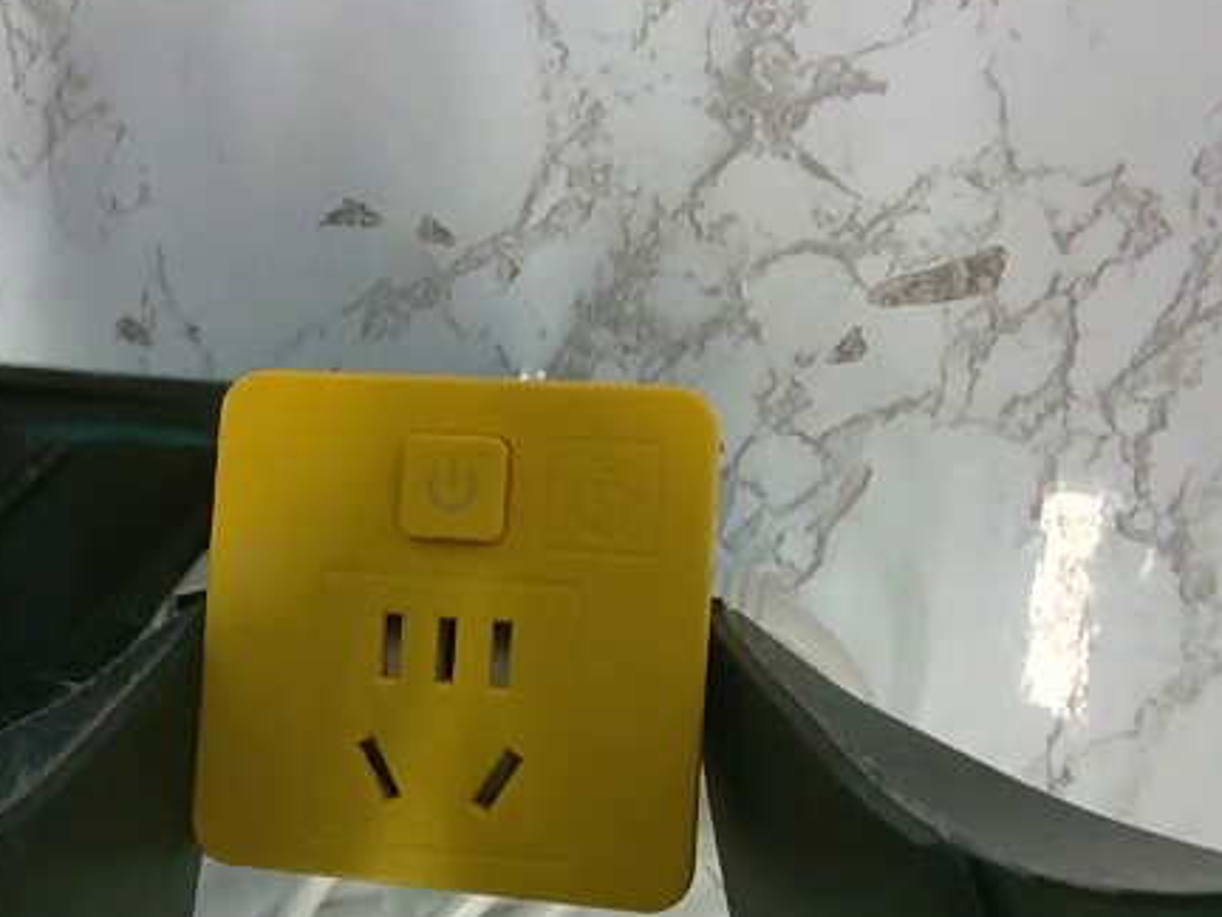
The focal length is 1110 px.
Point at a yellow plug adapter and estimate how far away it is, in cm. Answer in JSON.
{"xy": [462, 564], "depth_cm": 12.4}
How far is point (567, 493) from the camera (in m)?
0.124
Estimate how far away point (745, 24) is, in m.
0.224
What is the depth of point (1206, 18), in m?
0.203
